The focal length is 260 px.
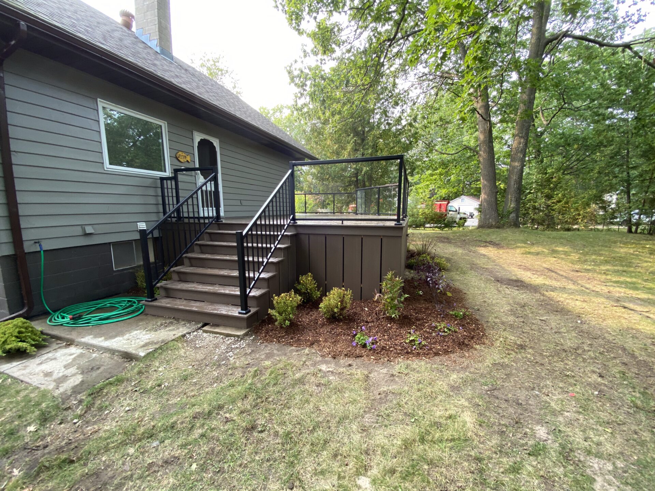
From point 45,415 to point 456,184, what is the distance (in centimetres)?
2232

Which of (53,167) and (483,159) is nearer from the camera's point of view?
(53,167)

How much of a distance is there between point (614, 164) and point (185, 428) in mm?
16824

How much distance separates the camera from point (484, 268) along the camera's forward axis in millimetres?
5703

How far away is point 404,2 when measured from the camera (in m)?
5.94

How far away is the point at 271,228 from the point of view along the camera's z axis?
3.63 meters

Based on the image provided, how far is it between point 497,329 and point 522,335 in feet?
0.76

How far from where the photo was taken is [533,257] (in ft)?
21.5

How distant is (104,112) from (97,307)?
2.88 meters

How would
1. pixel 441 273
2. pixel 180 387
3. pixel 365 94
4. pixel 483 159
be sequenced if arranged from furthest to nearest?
1. pixel 483 159
2. pixel 365 94
3. pixel 441 273
4. pixel 180 387

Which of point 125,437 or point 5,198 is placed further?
point 5,198

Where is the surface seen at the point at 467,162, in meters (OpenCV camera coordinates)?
(9.14, -5.43, 16.81)

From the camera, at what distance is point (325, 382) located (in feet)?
6.86

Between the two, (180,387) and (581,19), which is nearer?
(180,387)

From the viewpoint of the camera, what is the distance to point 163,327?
304 cm

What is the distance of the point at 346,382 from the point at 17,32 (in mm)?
4658

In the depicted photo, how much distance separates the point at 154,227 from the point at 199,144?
4454 mm

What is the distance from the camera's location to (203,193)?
5711 millimetres

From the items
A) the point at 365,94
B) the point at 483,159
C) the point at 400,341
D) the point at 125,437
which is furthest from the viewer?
the point at 483,159

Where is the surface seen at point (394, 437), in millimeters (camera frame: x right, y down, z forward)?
(408, 1163, 1565)

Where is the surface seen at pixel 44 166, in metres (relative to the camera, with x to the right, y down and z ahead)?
(-3.56, -0.99, 3.25)

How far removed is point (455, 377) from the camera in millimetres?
2129

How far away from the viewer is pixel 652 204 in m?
9.95
